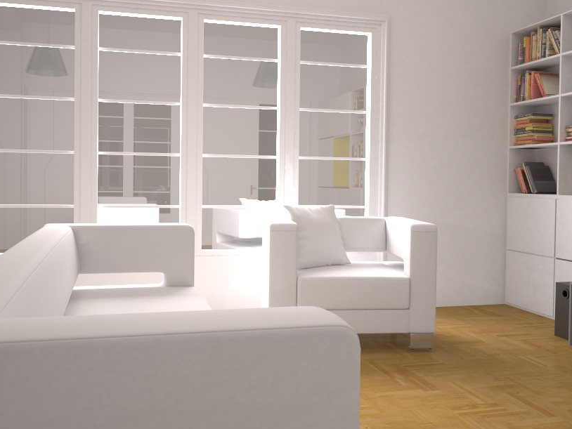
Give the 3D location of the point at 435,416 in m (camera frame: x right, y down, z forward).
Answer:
(0.70, 0.95, 2.97)

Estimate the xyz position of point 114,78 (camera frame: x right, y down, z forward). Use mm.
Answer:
(-1320, -1047, 4773)

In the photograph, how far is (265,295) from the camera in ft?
14.0

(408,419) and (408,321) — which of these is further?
(408,321)

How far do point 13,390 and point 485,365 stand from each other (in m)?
3.33

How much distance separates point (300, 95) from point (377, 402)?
9.25 ft

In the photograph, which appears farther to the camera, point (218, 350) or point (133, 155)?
point (133, 155)

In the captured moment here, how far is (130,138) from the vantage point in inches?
190

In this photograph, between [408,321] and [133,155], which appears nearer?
[408,321]

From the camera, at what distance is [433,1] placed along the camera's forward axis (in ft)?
17.7

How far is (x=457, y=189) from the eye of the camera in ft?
18.2

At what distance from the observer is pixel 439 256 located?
555 centimetres

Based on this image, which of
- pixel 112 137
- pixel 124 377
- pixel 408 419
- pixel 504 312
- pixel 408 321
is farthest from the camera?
pixel 504 312

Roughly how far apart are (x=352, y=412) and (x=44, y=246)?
1494 millimetres

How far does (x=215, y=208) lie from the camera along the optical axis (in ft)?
16.5

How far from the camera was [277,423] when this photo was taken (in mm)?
1095

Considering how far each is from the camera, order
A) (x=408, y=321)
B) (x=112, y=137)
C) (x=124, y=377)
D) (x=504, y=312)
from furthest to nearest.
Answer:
(x=504, y=312) > (x=112, y=137) > (x=408, y=321) > (x=124, y=377)

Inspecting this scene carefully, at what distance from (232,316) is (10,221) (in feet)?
13.1

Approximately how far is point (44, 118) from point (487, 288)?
159 inches

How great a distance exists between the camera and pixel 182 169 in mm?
4908

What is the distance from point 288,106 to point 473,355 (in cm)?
241

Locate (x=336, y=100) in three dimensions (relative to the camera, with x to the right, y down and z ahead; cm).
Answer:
(43, -97, 526)

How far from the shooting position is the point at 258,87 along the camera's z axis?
5.08 m
